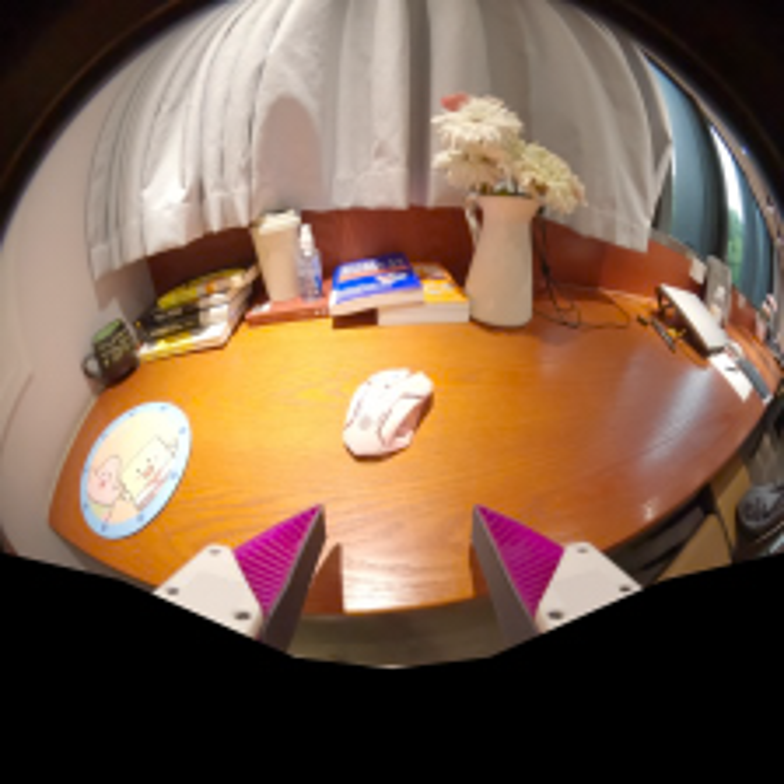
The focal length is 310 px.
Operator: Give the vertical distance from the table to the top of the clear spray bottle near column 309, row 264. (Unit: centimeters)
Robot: Approx. 15.6 cm
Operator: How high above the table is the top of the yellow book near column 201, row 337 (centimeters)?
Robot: Approx. 3.5 cm
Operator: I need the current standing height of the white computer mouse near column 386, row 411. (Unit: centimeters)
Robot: Approx. 3.9 cm
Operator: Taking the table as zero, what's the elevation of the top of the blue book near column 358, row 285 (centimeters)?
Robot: Approx. 6.2 cm
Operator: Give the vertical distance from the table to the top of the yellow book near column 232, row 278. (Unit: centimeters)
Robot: Approx. 9.6 cm
